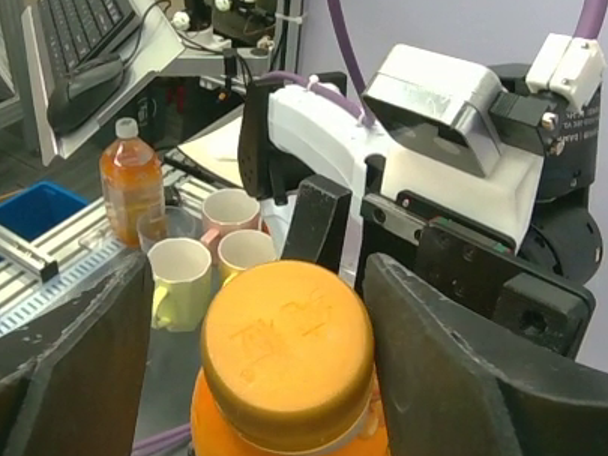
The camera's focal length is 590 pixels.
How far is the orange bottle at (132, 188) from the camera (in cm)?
93.1
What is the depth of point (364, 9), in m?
0.722
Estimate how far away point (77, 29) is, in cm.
72.3
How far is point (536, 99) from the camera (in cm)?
17.9
